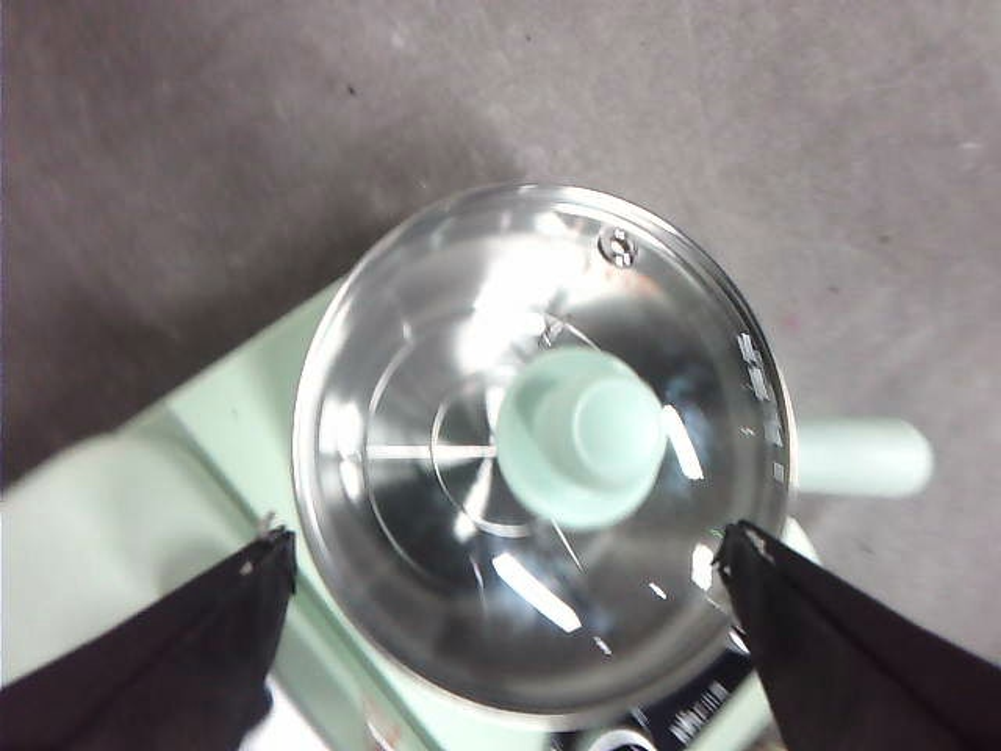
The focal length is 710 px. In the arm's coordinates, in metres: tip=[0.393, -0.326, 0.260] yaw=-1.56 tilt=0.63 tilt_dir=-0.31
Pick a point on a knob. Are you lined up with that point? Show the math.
Knob: at (581, 435)
Going straight down, the gripper lands at: (441, 548)
Error right in the picture: about 0.024 m
Error up in the picture: about 0.027 m
Picture right, in the arm's axes = (cos(yaw), sin(yaw)) = (cos(-1.56), sin(-1.56)) = (0.011, -1.000)
Picture up, in the arm's axes = (-sin(yaw), cos(yaw)) = (1.000, 0.011)
Move = error right * picture right + error up * picture up = 0.024 * (0.011, -1.000) + 0.027 * (1.000, 0.011) = (0.027, -0.024) m
New position = tip + move = (0.393, -0.326) + (0.027, -0.024) = (0.420, -0.350) m
Distance to move = sqrt(0.027^2 + (-0.024)^2) = 0.036 m
Lined up (within 0.02 m)? 0.036 >= 0.02, so no
